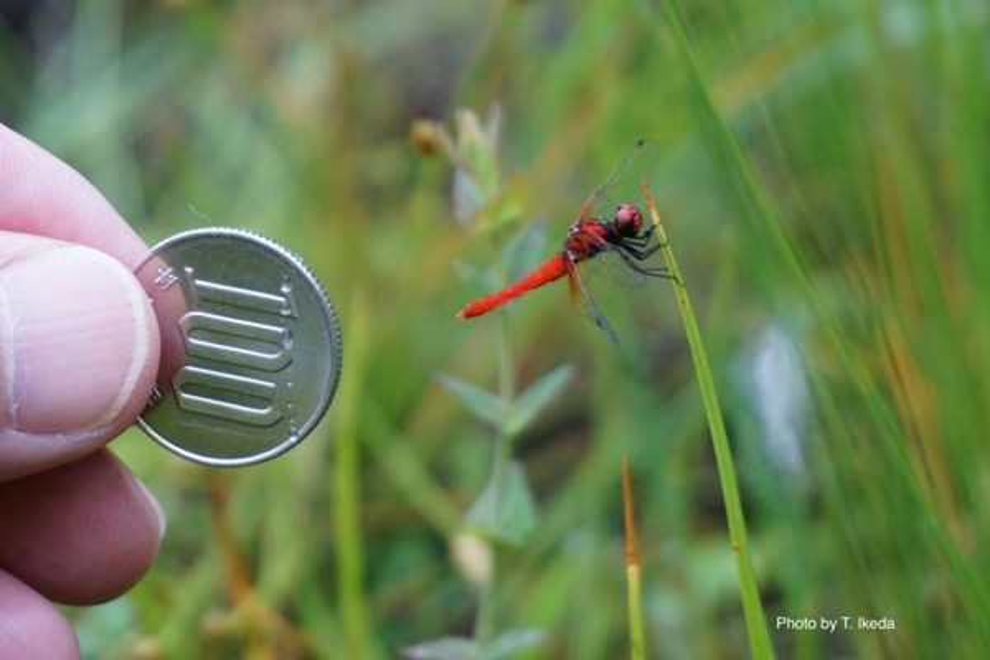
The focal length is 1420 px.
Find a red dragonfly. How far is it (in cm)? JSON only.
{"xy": [598, 243], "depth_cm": 14.3}
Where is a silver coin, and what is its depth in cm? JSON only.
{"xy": [236, 347], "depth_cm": 12.6}
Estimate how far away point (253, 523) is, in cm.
18.7
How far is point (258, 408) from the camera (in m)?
0.126
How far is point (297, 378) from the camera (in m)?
0.124
